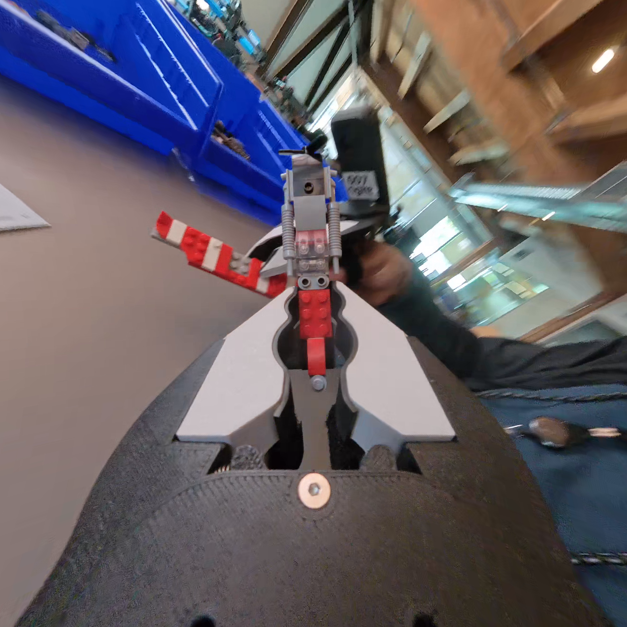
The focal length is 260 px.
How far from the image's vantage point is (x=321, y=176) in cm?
12.9

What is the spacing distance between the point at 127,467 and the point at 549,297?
664.4 cm

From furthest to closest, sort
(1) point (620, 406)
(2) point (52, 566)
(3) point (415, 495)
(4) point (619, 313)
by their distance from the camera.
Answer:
(4) point (619, 313)
(1) point (620, 406)
(2) point (52, 566)
(3) point (415, 495)

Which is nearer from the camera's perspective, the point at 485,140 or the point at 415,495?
the point at 415,495

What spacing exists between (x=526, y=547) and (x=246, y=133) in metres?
0.68

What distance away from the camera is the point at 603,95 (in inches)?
118.46

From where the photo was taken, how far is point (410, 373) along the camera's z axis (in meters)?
0.08

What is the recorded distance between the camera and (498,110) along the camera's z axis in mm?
3827

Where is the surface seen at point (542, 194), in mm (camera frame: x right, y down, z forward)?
(3073, -1603, 3534)

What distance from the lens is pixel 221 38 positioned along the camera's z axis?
1.75m

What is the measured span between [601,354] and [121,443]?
497 millimetres

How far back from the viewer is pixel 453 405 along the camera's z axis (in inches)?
2.80

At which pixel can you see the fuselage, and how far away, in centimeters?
[312, 244], 13.2 centimeters

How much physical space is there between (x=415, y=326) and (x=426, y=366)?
280mm

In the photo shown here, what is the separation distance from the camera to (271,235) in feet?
0.76

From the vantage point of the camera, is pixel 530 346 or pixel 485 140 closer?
pixel 530 346

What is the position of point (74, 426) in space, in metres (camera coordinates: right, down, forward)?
(-0.101, 0.048, 0.112)

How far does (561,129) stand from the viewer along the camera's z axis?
3.44 m
